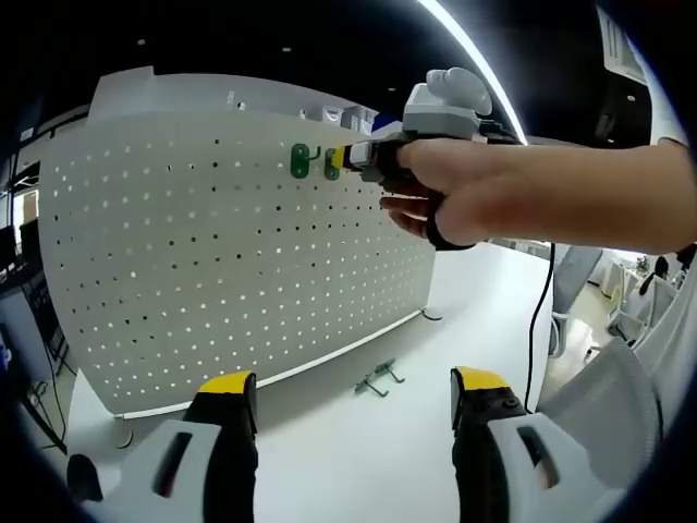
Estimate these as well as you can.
- Depth check: which is nearer the camera, the spare hook at (384, 367) or the white table at (361, 458)?
- the white table
- From where this photo was taken, how far away is the spot at (497, 393)?
- around 71 mm
- The spot at (485, 406) — depth?
- around 64 mm
- What is the direct line distance between the white table at (361, 458) and the spot at (172, 269)?
- around 302 mm
- How far is the spot at (172, 269) from me, looking through this camera?
- around 190 mm
- Tell me how much more distant the spot at (251, 339) is than the spot at (224, 229).
- around 56 mm
- Order the spot at (212, 373) and the spot at (381, 255) by distance to the camera: which is closest?
- the spot at (212, 373)
- Not the pixel distance, the real one: how far is the spare hook at (384, 367) from the spot at (212, 373)?
- around 272 mm
